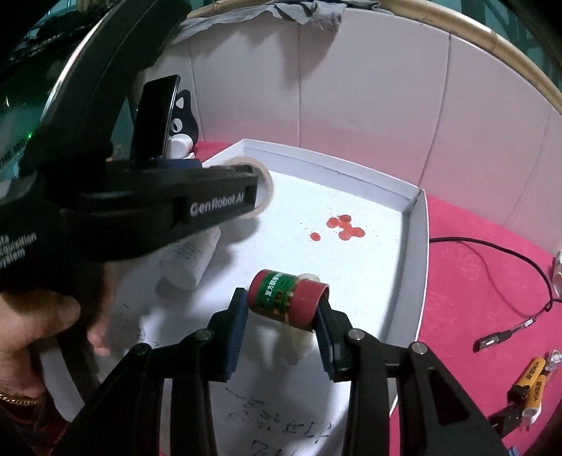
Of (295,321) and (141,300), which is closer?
(295,321)

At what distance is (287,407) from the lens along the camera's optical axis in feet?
0.366

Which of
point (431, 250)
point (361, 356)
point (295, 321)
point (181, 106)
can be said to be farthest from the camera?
point (181, 106)

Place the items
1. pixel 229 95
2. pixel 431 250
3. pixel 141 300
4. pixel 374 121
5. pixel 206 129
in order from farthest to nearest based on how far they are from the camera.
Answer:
pixel 206 129, pixel 229 95, pixel 374 121, pixel 431 250, pixel 141 300

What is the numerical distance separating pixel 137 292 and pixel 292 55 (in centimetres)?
34.0

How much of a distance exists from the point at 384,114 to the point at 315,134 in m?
0.108

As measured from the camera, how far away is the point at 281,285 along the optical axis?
4.34 inches

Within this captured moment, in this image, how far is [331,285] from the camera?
17.6 cm

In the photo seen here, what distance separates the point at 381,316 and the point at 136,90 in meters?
0.596

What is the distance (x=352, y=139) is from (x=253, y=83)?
0.172 meters

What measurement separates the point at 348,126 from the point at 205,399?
0.320 metres

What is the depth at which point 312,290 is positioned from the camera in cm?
10.5

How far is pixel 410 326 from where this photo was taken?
116 millimetres

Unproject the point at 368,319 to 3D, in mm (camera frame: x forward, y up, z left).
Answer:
(153, -66, -71)

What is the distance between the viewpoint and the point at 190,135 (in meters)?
0.313

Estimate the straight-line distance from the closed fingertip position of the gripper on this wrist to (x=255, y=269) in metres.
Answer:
0.064

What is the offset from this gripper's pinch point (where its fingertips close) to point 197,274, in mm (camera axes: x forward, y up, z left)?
(31, 7, 65)

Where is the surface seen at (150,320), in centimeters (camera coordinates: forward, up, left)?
(15.2, -7.2, 11.1)

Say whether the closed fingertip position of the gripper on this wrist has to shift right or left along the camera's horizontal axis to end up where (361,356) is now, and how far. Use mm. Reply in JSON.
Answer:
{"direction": "right", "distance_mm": 27}

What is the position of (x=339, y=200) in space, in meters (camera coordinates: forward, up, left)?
(0.249, 0.043, -0.072)

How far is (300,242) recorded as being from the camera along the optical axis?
208mm

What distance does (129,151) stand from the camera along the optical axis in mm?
373

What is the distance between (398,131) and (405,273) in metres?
0.193

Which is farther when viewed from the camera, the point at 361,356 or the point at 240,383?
the point at 240,383

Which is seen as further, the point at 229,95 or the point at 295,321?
the point at 229,95

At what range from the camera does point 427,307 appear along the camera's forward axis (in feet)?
0.517

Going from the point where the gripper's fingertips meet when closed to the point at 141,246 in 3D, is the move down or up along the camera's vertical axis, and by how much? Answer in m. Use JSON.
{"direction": "up", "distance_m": 0.034}
